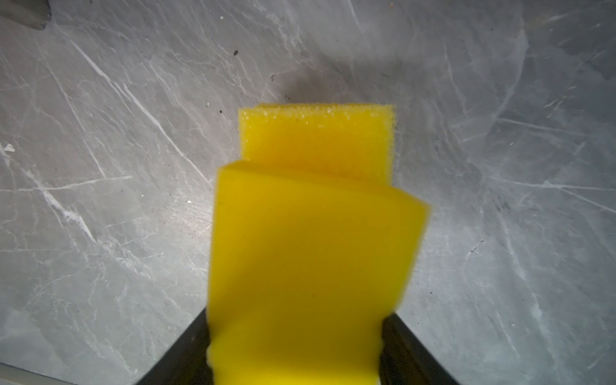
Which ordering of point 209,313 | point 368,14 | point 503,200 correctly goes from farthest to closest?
point 503,200
point 368,14
point 209,313

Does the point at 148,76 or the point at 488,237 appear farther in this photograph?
the point at 488,237

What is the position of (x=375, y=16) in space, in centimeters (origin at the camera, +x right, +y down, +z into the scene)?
(4.9, -10.6, 14.3)

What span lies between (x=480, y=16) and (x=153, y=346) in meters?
0.355

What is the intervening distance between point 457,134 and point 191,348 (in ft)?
0.632

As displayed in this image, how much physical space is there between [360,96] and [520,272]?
19.0 centimetres

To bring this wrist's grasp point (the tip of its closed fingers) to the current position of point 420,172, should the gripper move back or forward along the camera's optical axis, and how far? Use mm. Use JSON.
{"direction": "forward", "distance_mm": 68}

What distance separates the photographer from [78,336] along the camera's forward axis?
197 millimetres

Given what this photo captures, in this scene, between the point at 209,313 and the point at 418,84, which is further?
the point at 418,84

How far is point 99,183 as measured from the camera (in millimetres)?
169

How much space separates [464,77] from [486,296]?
6.59 inches

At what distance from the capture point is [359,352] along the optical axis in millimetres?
81

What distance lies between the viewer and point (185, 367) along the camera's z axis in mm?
65

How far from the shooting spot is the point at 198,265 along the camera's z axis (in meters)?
0.182

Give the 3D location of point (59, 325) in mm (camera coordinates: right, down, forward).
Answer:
(-219, 116, 195)

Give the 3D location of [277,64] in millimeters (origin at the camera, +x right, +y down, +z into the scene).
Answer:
(-17, -80, 149)

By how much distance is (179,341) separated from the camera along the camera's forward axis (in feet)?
0.231

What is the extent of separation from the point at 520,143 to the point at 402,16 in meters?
0.121

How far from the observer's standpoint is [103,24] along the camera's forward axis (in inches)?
5.74

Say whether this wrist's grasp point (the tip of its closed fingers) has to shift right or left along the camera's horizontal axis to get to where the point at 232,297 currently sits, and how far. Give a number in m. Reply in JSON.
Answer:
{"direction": "left", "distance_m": 0.026}

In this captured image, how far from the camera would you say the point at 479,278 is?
0.180m

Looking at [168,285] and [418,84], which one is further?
[168,285]

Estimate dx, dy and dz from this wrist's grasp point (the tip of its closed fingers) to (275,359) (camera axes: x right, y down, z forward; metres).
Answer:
(-0.011, 0.009, -0.014)

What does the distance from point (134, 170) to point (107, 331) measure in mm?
144

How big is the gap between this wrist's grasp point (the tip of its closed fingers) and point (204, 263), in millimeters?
120

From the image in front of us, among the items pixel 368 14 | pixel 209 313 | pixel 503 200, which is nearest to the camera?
pixel 209 313

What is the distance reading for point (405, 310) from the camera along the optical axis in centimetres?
18.8
